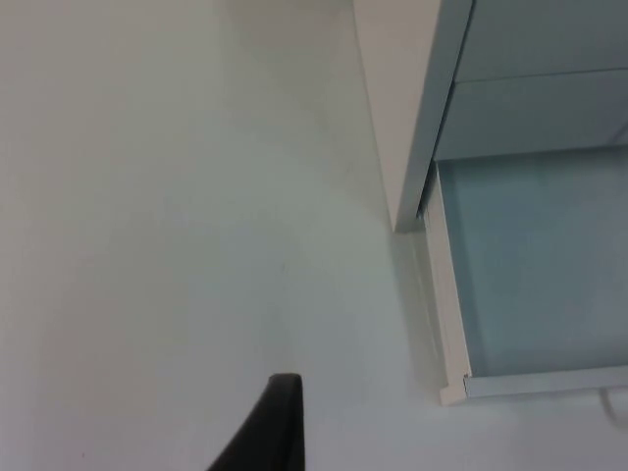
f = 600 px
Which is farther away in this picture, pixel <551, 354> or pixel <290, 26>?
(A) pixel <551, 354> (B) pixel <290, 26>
(B) pixel <290, 26>
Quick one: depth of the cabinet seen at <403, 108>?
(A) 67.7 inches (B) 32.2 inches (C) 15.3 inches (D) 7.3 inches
(C) 15.3 inches
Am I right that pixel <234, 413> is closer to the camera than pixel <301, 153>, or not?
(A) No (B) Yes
(B) Yes
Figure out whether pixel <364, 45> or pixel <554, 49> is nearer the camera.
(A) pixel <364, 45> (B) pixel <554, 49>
(B) pixel <554, 49>
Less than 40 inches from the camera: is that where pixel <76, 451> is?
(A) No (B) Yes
(B) Yes
